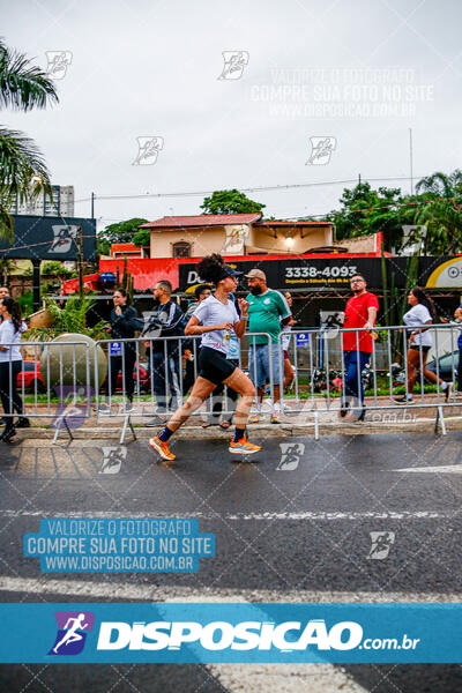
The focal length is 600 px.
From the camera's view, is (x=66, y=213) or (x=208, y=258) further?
(x=66, y=213)

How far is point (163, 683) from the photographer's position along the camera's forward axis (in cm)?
202

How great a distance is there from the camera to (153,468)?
5469 millimetres

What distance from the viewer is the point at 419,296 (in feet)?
31.3

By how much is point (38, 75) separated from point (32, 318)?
10828 mm

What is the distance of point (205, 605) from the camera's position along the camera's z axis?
2.52 m

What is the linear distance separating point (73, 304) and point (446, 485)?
13.6 meters

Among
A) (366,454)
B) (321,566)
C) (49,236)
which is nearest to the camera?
(321,566)

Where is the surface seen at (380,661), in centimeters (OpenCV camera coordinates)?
(53, 111, 212)

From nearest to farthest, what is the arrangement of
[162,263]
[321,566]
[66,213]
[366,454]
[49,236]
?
1. [321,566]
2. [366,454]
3. [162,263]
4. [49,236]
5. [66,213]

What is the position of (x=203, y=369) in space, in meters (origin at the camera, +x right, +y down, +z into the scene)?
(-0.27, 0.22, 5.96)

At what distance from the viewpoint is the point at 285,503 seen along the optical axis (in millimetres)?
4121

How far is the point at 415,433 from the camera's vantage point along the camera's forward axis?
6836mm

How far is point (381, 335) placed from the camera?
8.58 m

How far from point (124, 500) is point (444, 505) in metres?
2.18

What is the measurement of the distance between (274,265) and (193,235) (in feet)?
38.8

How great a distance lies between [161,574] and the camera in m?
2.91

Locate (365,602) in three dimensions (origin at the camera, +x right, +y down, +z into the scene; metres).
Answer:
(0.56, 1.07, 2.52)

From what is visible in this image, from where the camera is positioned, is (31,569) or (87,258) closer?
(31,569)

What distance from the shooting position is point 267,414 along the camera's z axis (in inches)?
295

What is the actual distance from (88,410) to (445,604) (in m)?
5.77

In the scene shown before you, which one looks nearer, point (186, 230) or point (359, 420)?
point (359, 420)

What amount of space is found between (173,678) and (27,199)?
13154 millimetres
